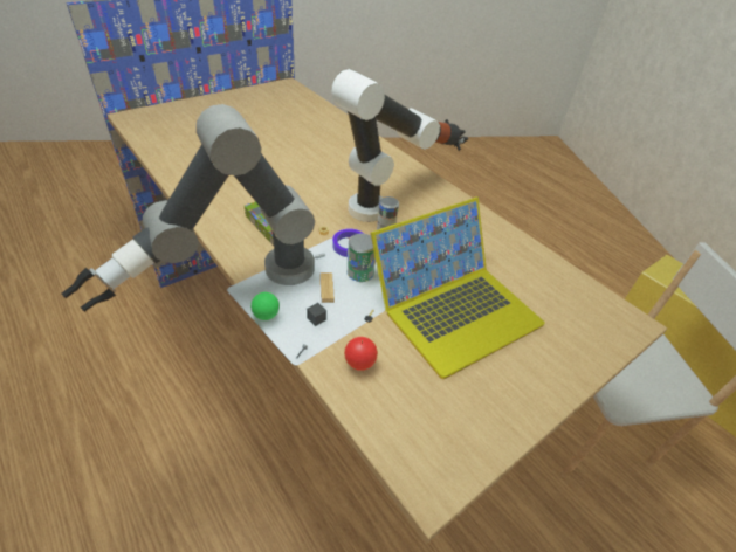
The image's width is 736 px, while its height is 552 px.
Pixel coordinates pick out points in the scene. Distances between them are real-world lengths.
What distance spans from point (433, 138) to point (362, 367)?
787 millimetres

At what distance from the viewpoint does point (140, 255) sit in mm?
1008

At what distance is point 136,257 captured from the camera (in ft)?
3.295

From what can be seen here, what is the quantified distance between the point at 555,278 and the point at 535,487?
0.983m

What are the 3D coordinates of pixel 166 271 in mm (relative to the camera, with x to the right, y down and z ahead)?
(-1038, -21, 2393)

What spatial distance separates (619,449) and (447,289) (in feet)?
4.365

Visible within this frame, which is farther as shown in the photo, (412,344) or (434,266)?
(434,266)

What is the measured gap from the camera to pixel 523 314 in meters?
1.158

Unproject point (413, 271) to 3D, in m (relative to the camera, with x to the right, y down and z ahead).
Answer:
(0.113, -0.010, 1.147)

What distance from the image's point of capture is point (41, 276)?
2.430 meters

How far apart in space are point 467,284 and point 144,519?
1397mm

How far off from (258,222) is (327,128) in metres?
0.692

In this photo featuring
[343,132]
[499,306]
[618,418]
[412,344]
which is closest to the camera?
[412,344]

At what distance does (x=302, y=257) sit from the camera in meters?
1.184

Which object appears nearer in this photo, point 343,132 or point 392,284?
point 392,284

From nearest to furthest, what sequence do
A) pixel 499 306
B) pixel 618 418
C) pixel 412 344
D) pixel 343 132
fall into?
pixel 412 344 < pixel 499 306 < pixel 618 418 < pixel 343 132

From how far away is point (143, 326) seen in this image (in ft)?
7.347

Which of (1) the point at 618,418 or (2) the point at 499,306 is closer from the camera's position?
(2) the point at 499,306

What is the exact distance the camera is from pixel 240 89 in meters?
2.043

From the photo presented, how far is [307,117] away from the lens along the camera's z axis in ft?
6.201

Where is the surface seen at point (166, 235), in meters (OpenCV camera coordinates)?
(-0.436, -0.088, 1.005)

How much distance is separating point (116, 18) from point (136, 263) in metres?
1.142

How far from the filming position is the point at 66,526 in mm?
1594
